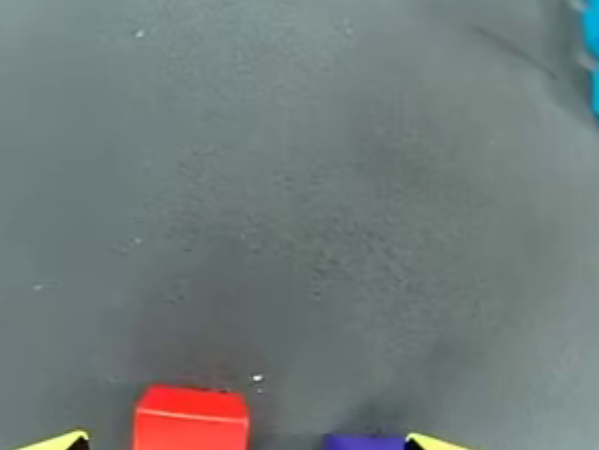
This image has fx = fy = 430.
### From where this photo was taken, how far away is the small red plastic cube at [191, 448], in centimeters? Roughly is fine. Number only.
10

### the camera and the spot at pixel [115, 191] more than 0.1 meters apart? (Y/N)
Y.

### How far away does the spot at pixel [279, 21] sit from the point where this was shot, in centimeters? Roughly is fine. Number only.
15

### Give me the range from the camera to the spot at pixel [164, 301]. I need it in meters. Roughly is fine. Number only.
0.13

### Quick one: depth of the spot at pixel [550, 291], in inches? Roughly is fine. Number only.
6

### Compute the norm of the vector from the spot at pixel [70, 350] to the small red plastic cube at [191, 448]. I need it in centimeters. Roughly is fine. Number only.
6

